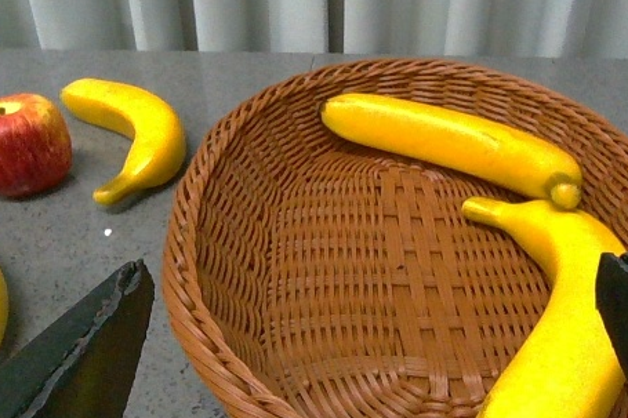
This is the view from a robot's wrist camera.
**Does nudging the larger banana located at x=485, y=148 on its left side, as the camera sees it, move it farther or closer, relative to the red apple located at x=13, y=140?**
farther

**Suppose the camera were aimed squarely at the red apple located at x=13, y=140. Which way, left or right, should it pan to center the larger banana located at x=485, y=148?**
right

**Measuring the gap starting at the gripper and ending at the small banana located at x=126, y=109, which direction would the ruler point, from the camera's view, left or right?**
left

